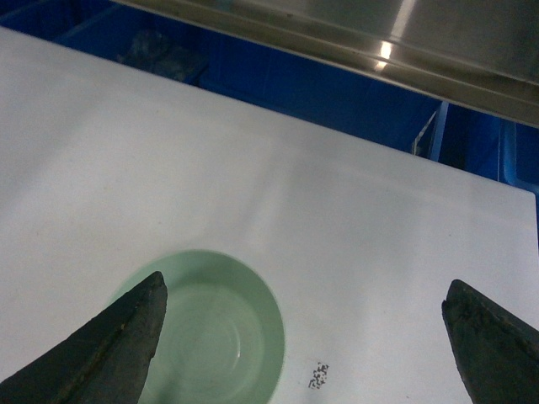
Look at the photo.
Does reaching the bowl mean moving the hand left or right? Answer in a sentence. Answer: To center on the bowl, the arm must translate left.
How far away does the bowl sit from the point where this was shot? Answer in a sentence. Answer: From the viewpoint of this photo, the bowl is 10.3 inches away.
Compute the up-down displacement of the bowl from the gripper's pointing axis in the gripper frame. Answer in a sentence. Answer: In the wrist view, the vertical jog that puts the tool tip in line with the bowl is 5.6 inches down.
